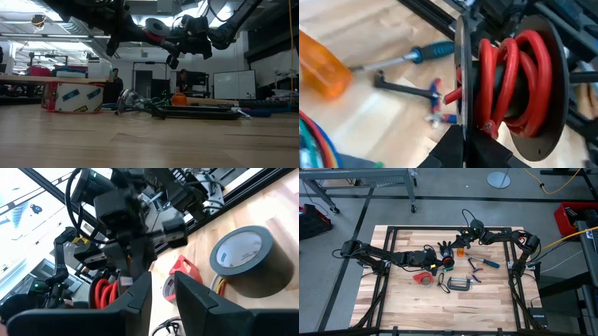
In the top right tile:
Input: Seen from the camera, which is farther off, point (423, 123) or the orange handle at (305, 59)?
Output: The farther one is point (423, 123).
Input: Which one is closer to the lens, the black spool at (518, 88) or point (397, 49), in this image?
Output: The black spool at (518, 88) is nearer the lens.
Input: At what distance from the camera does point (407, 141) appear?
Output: It's roughly 12.0 inches from the lens.
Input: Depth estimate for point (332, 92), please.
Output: Approximately 10.5 inches.
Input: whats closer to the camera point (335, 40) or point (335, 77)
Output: The closer one is point (335, 77).
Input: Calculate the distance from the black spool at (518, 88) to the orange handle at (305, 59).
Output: My estimate is 9.8 inches.
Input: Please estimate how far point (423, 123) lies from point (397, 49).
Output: Around 6.4 inches, point to point.
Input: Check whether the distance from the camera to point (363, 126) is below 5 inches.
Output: no
